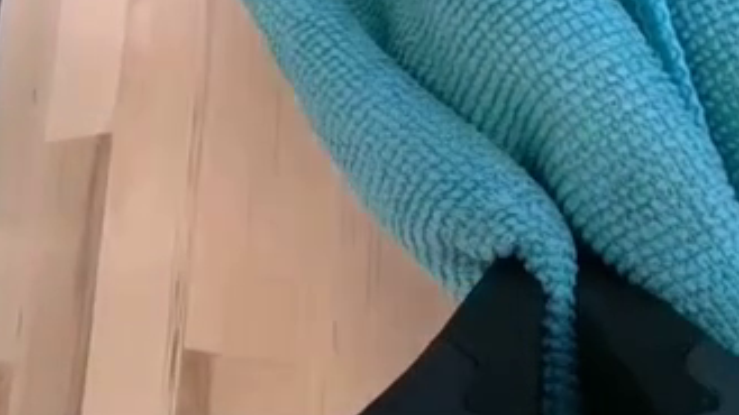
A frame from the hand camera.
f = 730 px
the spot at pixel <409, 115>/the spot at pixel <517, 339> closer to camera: spot at pixel <517, 339>
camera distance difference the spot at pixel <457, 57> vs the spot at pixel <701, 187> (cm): 2.0
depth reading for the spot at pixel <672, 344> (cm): 7.1
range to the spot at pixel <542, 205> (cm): 9.7
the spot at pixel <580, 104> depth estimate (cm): 9.5
